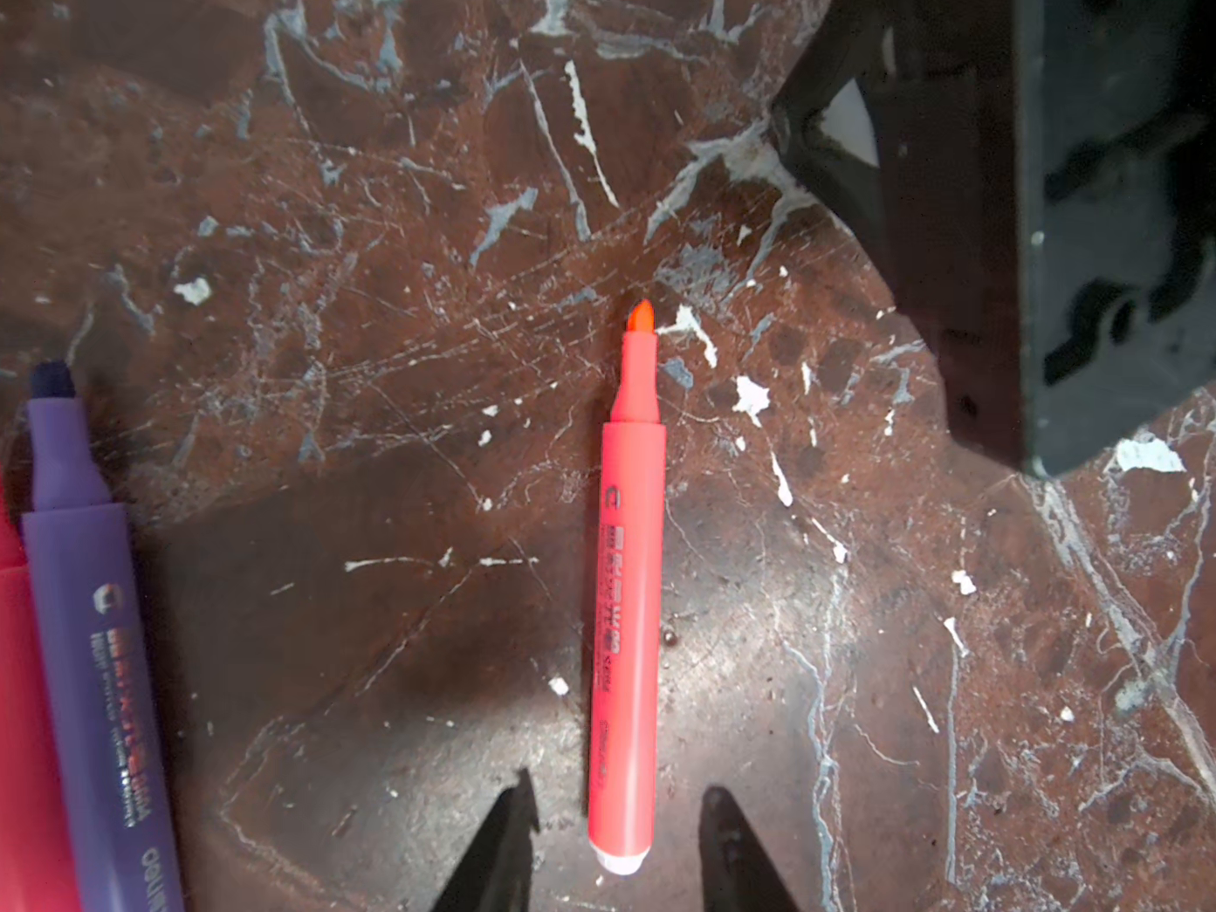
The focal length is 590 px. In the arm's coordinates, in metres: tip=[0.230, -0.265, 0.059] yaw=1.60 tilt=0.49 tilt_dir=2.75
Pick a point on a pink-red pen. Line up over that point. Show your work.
Pink-red pen: pixel (628, 601)
Spot straight below the gripper: (565, 703)
Error right in the image ≈ 0.013 m
Error up in the image ≈ 0.026 m
Image right, in the arm's axes = (cos(yaw), sin(yaw)) = (cos(1.60), sin(1.60)) = (-0.029, 1.000)
Image up, in the arm's axes = (-sin(yaw), cos(yaw)) = (-1.000, -0.029)
Move = error right × image right + error up × image up = 0.013 × (-0.029, 1.000) + 0.026 × (-1.000, -0.029) = (-0.026, 0.012) m
Target = tip + move = (0.230, -0.265) + (-0.026, 0.012) = (0.204, -0.253) m
Distance to move = √((-0.026)² + 0.012²) = 0.029 m
Lined up already (within 0.02 m)? 0.029 ≥ 0.02, so no
